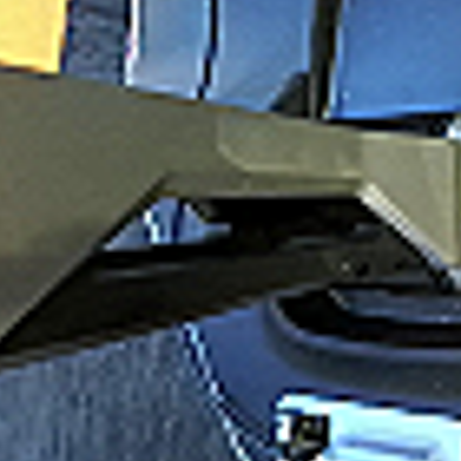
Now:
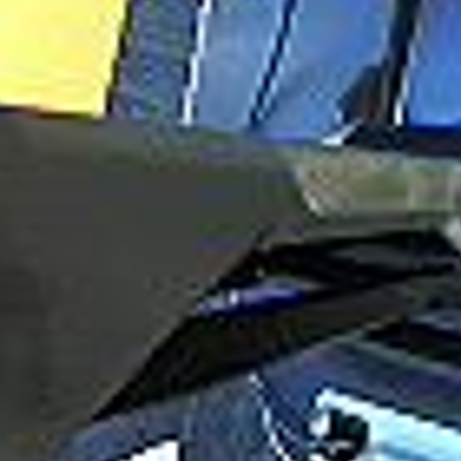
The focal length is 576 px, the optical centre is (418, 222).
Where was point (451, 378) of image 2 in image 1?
[402, 361]
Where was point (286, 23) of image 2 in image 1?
[213, 44]
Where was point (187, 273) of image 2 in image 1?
[85, 216]
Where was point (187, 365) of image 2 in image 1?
[98, 312]
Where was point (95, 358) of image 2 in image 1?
out of view
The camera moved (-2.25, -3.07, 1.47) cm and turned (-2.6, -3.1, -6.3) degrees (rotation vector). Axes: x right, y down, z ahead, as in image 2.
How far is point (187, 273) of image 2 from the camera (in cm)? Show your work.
In image 1: (85, 216)
Lens distortion: small
With the camera's turn undone = (85, 216) rotated by (2.6, 3.1, 6.3) degrees = (128, 157)
Shift in y = 157 − 273 = -116 px
Pixels from centre = 157 − 222 = -65 px
Depth = (focal length × move down − pixels from centre × move ahead) / shift = (576 × (-3.07) − (-65) × 1.47) / (-116) = (-1768.32 − (-95.55)) / (-116) = -1672.77 / (-116) = 14.4 cm
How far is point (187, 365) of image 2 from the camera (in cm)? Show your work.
In image 1: (98, 312)
Lens distortion: small
With the camera's turn undone = (98, 312) rotated by (2.6, 3.1, 6.3) degrees = (133, 251)
Shift in y = 251 − 365 = -114 px
Pixels from centre = 251 − 222 = 29 px
Depth = (focal length × move down − pixels from centre × move ahead) / shift = (576 × (-3.07) − 29 × 1.47) / (-114) = (-1768.32 − 42.63) / (-114) = -1810.95 / (-114) = 15.9 cm
